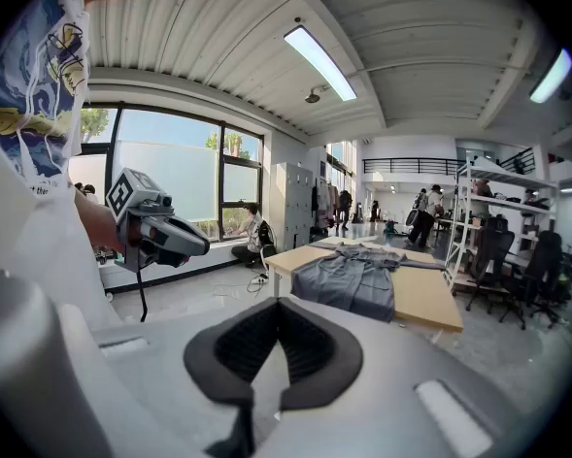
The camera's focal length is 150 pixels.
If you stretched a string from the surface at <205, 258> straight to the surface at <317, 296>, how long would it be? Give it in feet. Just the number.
6.7
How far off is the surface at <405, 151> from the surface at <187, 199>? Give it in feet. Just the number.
30.9
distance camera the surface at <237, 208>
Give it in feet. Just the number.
9.0
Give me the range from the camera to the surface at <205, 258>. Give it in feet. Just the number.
6.9
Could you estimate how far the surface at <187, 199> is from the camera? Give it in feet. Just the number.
6.7
